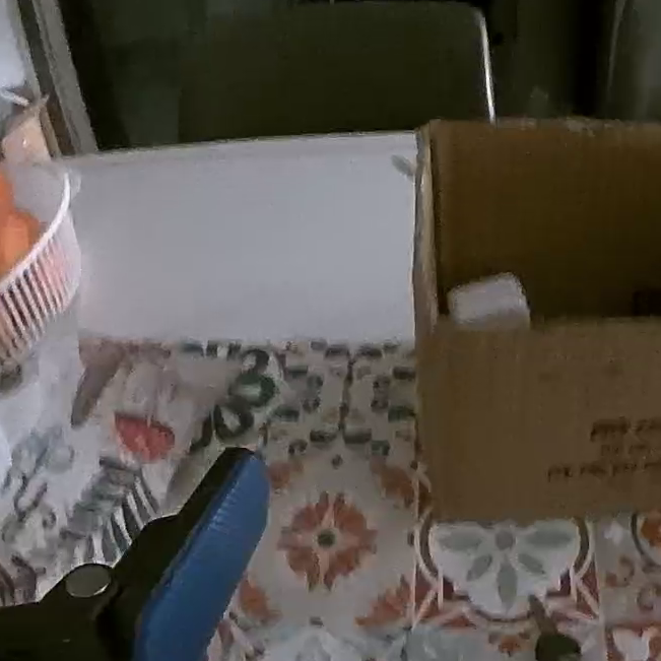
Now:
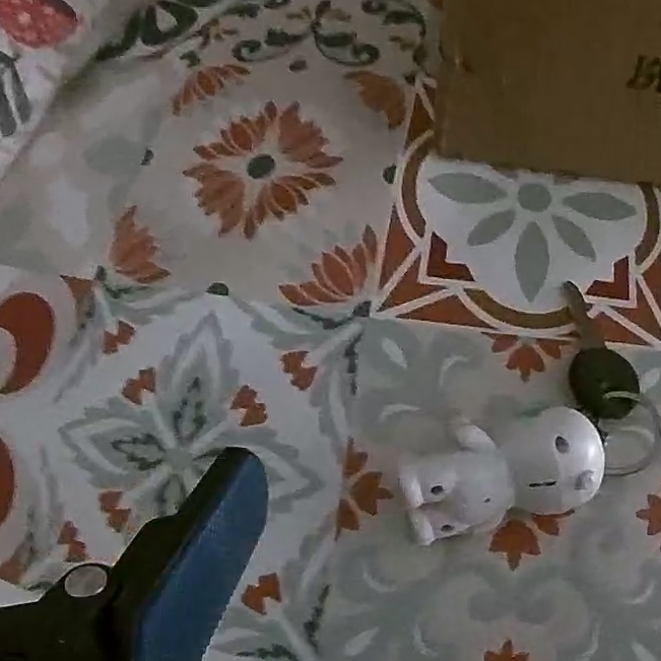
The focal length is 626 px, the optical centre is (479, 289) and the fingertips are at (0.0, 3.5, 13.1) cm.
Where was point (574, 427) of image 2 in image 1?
out of view
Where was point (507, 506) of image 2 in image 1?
out of view
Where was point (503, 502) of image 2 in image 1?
out of view
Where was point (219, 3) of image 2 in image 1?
[268, 406]
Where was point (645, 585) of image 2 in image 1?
out of view
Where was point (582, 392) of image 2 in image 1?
[544, 659]
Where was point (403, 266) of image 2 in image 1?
[428, 598]
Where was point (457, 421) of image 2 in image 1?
out of view
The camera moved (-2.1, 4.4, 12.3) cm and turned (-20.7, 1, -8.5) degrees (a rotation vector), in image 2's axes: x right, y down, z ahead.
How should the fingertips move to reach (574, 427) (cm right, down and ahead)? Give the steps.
Same point in image 1: out of view, so can't triangulate
Estimated depth ≈ 14.4 cm
Right of the camera = (x − centre x) × depth / focal length = (574 − 479) × 14.4 / 626 = 2.2 cm
Down from the camera = (y − centre y) × depth / focal length = (427 − 289) × 14.4 / 626 = 3.2 cm
Offset = (right, down, depth) − fingertips = (2.2, 3.2, 14.4) − (0.0, 3.5, 13.1) = (2.2, -0.3, 1.3) cm
Between the fingers? maybe
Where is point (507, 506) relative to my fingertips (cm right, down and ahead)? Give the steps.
Same point in image 1: out of view, so can't triangulate
Estimated depth ≈ 14.1 cm
Right of the camera ≈ 0.7 cm
Down from the camera ≈ 5.1 cm
Offset = (right, down, depth) − fingertips = (0.7, 5.1, 14.1) − (0.0, 3.5, 13.1) = (0.7, 1.6, 1.0) cm
Between the fingers? no
